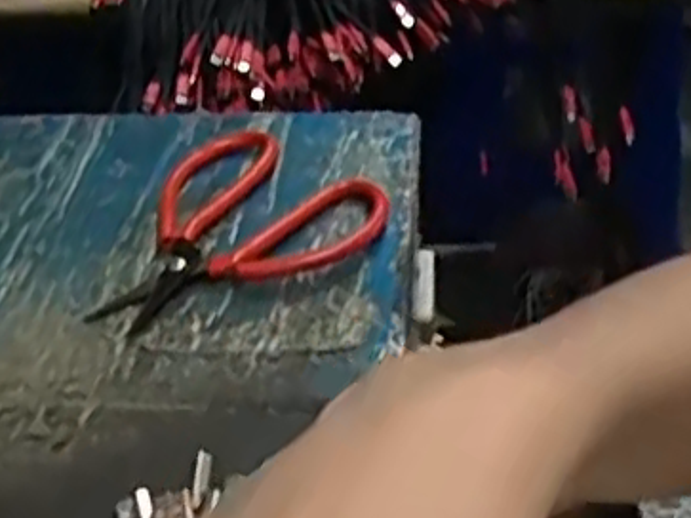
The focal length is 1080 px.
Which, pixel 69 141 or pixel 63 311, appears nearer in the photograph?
pixel 63 311

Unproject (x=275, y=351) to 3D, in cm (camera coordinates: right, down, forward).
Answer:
(-2.6, 3.4, 39.7)

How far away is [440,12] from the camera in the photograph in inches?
27.26

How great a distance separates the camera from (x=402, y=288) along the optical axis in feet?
1.39

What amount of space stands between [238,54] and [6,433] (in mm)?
339

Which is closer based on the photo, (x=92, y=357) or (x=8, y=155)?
(x=92, y=357)

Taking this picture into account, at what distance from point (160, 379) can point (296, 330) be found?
0.175 feet

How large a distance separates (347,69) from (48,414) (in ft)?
1.14

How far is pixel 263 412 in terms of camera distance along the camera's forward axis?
0.38 meters

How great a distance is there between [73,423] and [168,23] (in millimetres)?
404

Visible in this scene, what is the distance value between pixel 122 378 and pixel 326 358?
0.07 meters

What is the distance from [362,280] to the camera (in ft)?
1.39

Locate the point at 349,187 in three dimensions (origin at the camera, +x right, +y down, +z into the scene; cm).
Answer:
(0.2, -3.0, 45.0)

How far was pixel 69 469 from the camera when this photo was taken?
359mm

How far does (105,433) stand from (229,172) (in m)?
0.16

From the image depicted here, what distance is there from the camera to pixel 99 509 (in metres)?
0.34

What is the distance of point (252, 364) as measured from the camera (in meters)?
0.39

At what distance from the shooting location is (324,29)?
66.7 centimetres

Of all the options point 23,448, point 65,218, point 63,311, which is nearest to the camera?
point 23,448

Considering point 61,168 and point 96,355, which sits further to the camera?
point 61,168

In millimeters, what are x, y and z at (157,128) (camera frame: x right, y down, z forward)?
(-91, -63, 519)

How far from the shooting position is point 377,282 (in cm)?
42.2

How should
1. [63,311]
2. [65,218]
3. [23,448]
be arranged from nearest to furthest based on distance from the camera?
[23,448], [63,311], [65,218]
